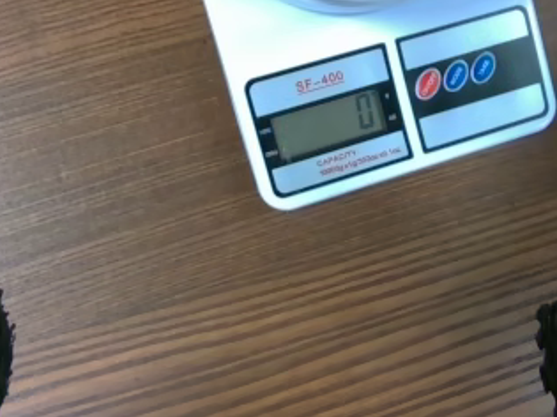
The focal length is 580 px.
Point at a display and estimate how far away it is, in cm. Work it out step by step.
Pixel: (336, 121)
Edges: (277, 141), (379, 107)
Apparent span = sqrt((379 - 277)**2 + (141 - 107)**2) = 108 px
Real span ~ 5.0 cm
Distance = focal length * real span / apparent span = 580 * 5.0 / 108 = 26.9 cm
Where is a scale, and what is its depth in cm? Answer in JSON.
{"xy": [377, 92], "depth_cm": 26.5}
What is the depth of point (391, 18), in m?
0.264
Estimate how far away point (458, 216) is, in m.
0.288
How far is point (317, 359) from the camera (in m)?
0.275
